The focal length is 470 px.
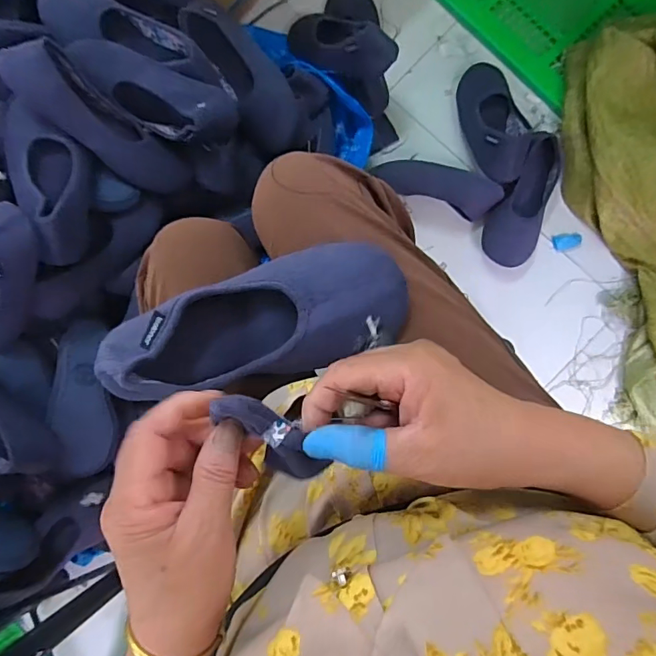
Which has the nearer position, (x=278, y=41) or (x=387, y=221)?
(x=387, y=221)

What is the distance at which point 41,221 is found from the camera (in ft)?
2.008

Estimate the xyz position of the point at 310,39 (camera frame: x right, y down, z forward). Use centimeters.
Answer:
(-2.9, -52.9, 89.8)

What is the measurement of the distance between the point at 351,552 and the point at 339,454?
0.235ft

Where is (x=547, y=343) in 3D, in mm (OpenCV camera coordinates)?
(420, 31, 879)

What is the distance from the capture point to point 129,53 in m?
0.700

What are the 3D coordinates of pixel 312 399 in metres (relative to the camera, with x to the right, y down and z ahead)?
(-0.008, 0.038, 0.248)

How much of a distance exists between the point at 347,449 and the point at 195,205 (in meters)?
0.655

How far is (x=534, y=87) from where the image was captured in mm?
916

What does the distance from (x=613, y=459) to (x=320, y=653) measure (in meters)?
0.172

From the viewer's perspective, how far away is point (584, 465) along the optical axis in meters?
0.232

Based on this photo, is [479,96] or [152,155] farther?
[479,96]

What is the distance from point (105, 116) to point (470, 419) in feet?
2.285

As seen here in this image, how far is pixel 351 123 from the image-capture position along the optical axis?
95.3 centimetres

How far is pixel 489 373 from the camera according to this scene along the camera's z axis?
1.334 feet

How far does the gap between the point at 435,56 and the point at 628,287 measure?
58.4cm

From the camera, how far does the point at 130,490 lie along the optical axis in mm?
231

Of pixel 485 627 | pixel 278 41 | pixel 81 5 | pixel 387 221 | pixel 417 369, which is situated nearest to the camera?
pixel 485 627

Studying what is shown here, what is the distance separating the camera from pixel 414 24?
968mm

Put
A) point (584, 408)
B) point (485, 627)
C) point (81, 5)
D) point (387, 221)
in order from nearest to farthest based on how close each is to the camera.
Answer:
point (485, 627) < point (387, 221) < point (81, 5) < point (584, 408)

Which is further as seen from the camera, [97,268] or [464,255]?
[464,255]

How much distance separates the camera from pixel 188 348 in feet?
1.293

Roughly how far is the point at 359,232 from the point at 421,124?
2.050 ft
